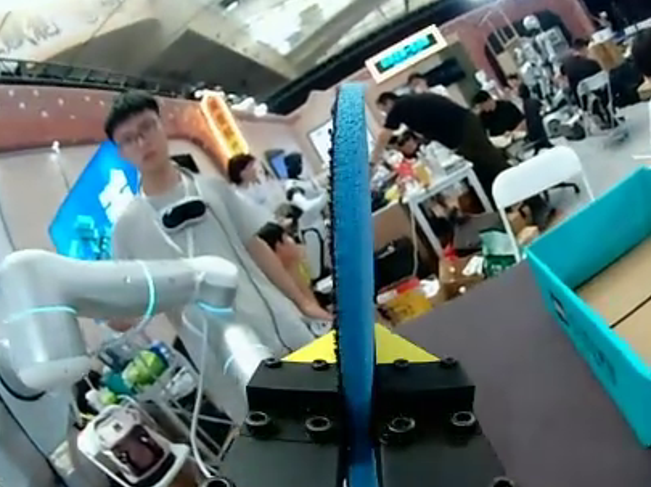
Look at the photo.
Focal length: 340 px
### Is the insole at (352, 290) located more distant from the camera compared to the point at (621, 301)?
No

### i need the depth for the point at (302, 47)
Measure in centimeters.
Approx. 629.7 centimeters

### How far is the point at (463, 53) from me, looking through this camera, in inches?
Approx. 220.4 inches

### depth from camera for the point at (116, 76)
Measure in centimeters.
Approx. 425.5 centimeters

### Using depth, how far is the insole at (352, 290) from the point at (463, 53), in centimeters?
Approx. 722.6 centimeters

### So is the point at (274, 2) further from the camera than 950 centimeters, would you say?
No

